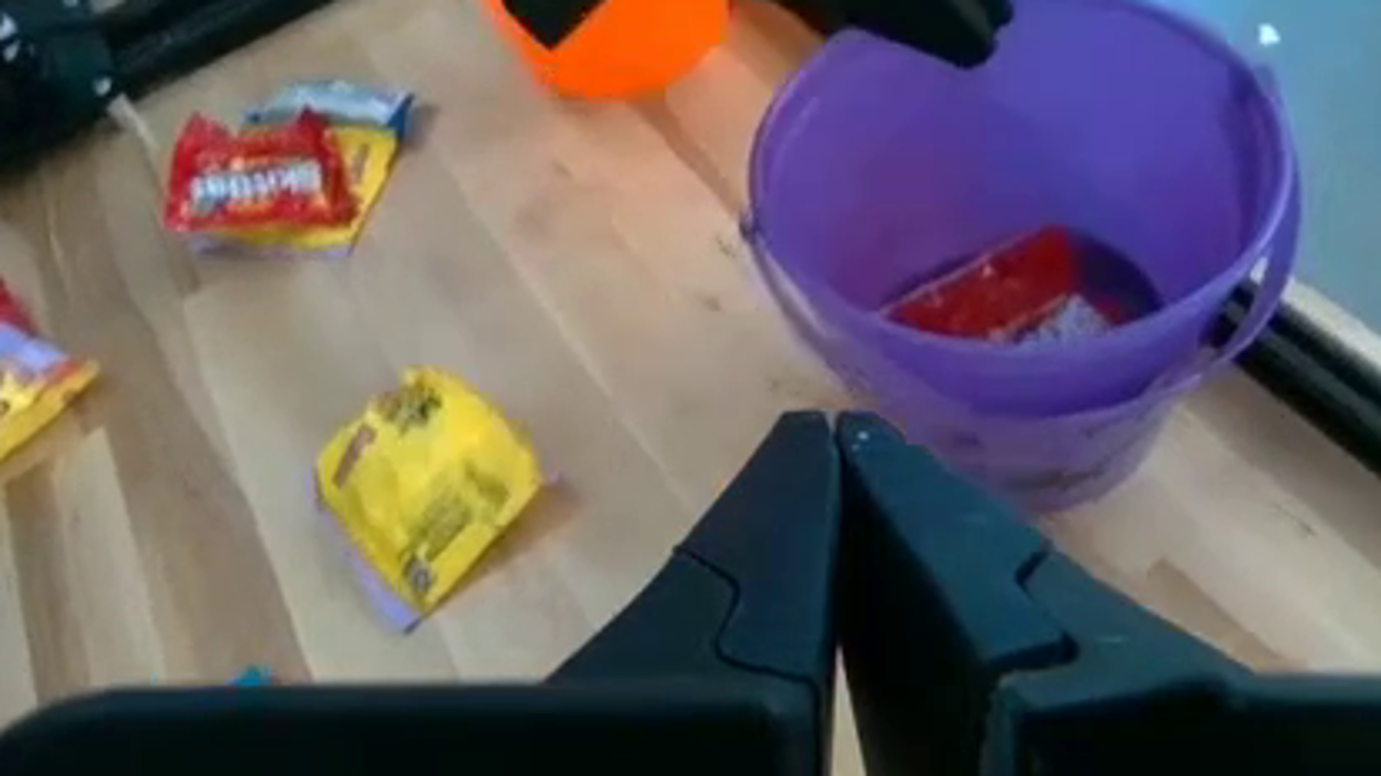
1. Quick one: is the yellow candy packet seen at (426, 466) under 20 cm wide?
Yep
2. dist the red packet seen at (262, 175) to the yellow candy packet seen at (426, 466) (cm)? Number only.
19.2
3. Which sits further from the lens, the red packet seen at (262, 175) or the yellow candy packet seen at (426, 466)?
red packet
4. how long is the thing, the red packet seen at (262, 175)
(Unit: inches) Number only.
3.0
